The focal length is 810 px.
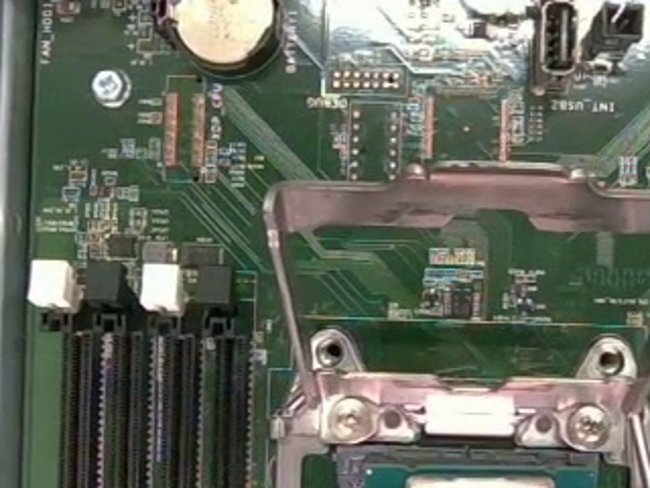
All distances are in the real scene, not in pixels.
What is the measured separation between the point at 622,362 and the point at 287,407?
0.224 ft

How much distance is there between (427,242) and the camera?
16.3 centimetres

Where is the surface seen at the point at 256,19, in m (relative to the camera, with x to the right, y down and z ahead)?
(-0.013, -0.044, 0.164)

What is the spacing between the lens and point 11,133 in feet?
0.561

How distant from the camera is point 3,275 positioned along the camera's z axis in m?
0.168

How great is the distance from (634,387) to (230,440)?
0.269ft

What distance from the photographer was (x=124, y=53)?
17.3 centimetres

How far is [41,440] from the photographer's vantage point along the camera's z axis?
16.9cm

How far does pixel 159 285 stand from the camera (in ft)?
0.497

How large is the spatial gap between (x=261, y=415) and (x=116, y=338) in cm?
3.2

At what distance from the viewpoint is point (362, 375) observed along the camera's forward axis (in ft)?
0.527

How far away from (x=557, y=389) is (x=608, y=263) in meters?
0.028

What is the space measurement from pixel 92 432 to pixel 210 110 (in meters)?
0.069

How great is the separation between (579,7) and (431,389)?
0.273ft

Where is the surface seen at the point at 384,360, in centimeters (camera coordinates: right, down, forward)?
(1.2, 2.4, 16.3)

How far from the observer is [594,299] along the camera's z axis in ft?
0.518

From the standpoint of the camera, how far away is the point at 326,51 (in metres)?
0.168

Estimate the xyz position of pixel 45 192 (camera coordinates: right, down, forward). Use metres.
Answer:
(-0.057, -0.010, 0.174)
